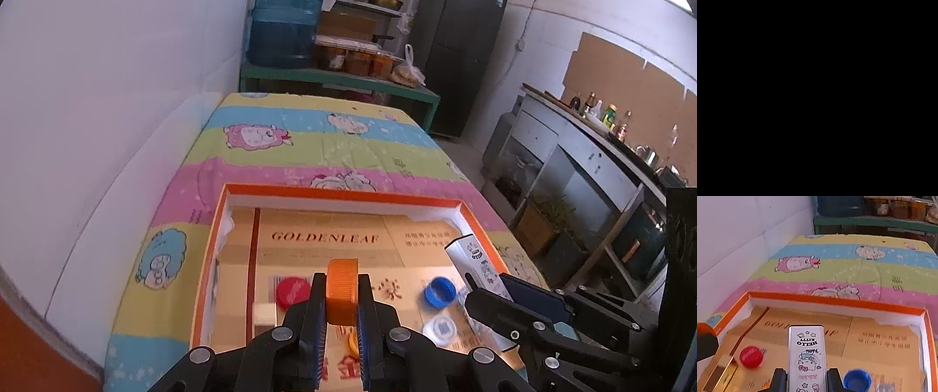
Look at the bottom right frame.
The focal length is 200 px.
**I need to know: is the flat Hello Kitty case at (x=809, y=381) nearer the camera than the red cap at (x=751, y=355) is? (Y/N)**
Y

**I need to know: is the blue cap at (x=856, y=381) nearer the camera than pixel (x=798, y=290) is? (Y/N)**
Y

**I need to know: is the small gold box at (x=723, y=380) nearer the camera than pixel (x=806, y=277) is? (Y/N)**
Y

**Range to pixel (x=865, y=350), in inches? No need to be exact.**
Approx. 10 inches

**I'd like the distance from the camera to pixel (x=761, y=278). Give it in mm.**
Approx. 444 millimeters

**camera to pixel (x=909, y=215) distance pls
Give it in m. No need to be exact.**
Approx. 0.92 meters

